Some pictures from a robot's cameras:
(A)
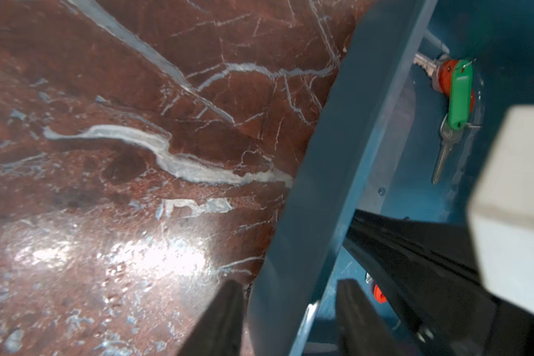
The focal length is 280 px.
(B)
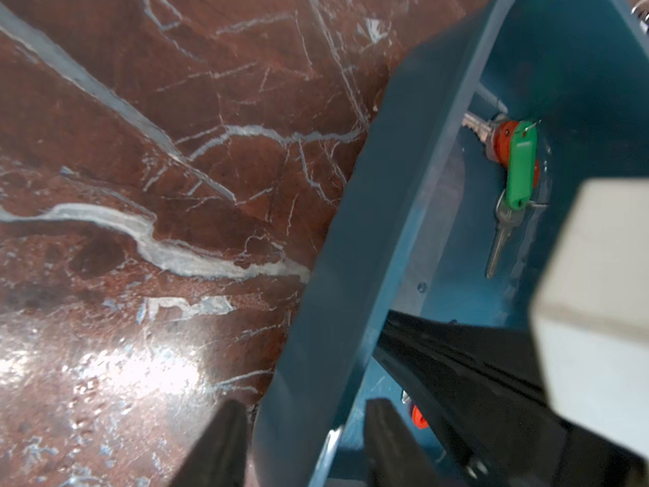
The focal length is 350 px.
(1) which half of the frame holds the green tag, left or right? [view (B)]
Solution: right
